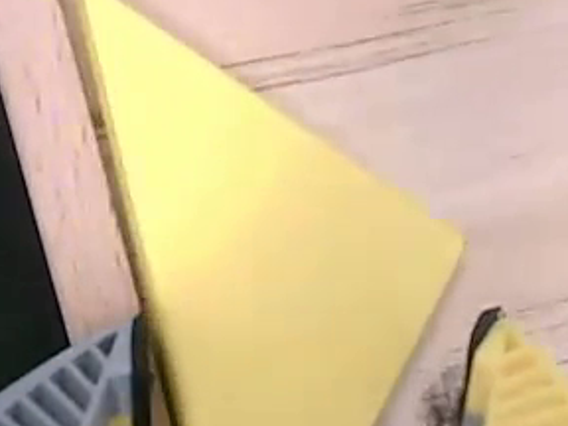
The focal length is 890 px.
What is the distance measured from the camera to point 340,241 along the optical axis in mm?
136

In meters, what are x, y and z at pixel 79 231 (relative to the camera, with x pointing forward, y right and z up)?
(0.124, -0.029, -0.003)

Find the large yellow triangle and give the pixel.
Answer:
[259,281]

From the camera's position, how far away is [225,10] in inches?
5.29

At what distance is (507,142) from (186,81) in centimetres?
5.5

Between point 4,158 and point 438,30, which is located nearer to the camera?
point 4,158

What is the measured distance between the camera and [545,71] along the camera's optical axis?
0.152m

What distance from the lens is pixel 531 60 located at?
5.96 inches

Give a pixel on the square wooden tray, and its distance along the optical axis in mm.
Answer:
(565, 141), 153 mm

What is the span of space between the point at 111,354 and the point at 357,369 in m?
0.041

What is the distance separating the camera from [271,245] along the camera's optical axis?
133 mm

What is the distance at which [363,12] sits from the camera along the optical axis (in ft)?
0.466

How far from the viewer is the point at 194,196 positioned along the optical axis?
12.9 cm

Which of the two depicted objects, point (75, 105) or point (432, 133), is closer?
point (75, 105)

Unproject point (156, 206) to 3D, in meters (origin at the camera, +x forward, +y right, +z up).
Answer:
(0.128, -0.018, 0.001)

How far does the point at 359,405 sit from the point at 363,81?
0.162ft

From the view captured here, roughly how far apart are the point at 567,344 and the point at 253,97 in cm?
6.6

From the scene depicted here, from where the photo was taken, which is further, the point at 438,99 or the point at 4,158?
the point at 438,99

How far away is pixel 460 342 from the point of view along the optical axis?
5.74 inches
